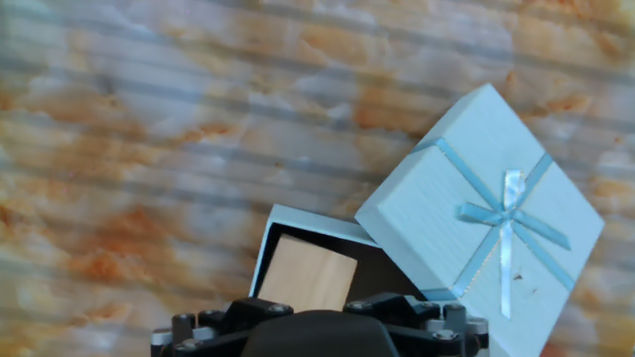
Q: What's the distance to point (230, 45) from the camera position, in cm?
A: Point (230, 45) sits about 36.0 cm away.
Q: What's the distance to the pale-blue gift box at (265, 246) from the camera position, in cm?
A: The pale-blue gift box at (265, 246) sits about 31.0 cm away.
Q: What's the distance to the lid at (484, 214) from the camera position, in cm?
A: The lid at (484, 214) sits about 30.7 cm away.
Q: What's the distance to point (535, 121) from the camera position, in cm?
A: Point (535, 121) sits about 38.0 cm away.
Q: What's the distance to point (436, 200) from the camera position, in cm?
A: Point (436, 200) sits about 29.7 cm away.
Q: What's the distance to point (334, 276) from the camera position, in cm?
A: Point (334, 276) sits about 31.8 cm away.
